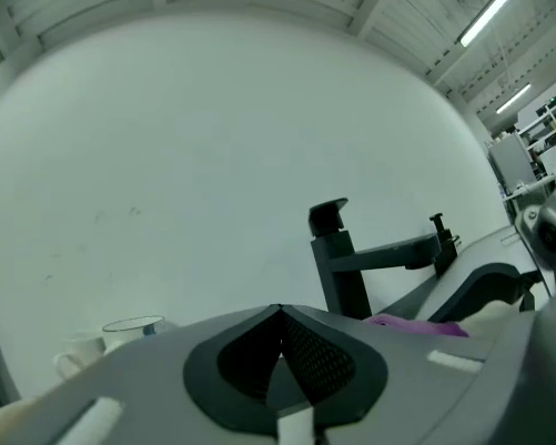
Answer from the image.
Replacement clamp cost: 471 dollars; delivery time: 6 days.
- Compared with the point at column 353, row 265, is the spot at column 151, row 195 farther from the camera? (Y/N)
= Y
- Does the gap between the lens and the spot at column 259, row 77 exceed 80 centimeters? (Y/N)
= N
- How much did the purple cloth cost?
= I can't tell from the photo.
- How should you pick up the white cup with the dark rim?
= Gently, keeping it upright.
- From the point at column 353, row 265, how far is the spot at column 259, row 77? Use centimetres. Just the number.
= 50.0
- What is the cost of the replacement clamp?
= The replacement clamp costs 471 dollars.
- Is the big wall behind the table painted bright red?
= No, it's whitish.
